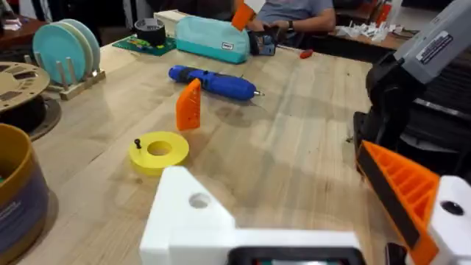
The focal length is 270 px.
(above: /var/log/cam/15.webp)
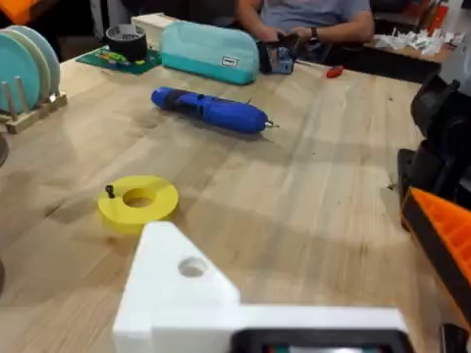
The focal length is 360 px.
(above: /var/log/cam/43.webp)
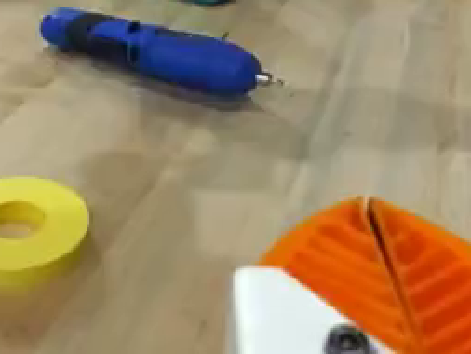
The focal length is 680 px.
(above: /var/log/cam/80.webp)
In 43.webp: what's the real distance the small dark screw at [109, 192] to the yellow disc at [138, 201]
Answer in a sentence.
The distance of the small dark screw at [109, 192] from the yellow disc at [138, 201] is about 3.8 cm.
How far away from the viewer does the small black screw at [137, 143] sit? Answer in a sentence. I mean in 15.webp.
The distance between the camera and the small black screw at [137, 143] comes out to 40.0 cm.
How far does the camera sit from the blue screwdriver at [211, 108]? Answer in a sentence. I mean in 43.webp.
Along the camera's viewing axis, the blue screwdriver at [211, 108] is 58.0 cm out.
